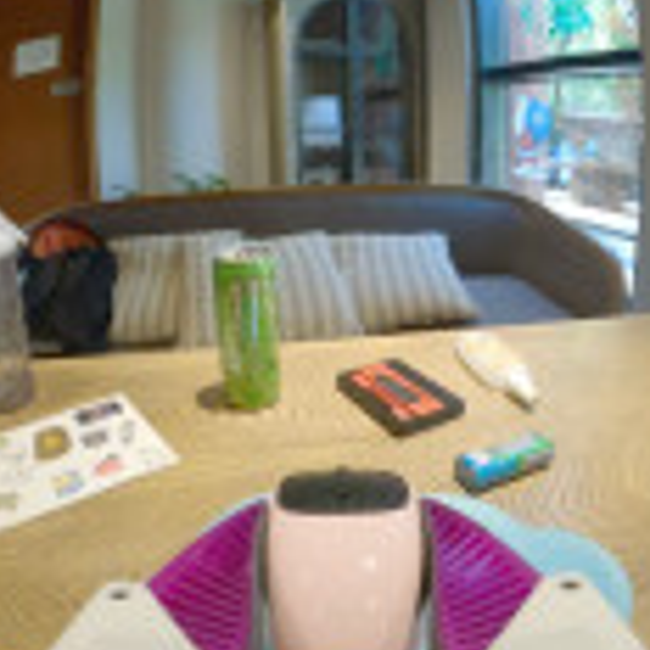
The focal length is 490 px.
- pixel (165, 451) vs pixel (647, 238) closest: pixel (165, 451)
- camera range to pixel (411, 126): 9 feet
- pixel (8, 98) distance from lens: 8 feet
